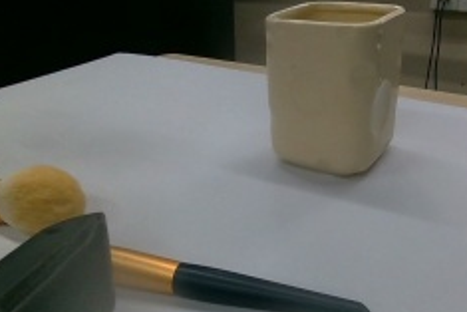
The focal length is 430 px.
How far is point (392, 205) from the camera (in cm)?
28.4
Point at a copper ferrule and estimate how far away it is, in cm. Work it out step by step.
Position in the image: (144, 271)
Edge pixels: (138, 287), (145, 256)
Size in pixels = √((145 − 138)² + (287 − 256)²) = 32 px
Real size ≈ 1.6 cm
Depth = focal length × real size / size in pixels = 430 × 1.6 / 32 = 21.5 cm
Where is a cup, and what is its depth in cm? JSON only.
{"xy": [332, 38], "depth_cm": 26.5}
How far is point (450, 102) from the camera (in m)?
0.50
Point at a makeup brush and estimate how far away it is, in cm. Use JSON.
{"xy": [26, 201], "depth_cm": 24.2}
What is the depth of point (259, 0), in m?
1.69
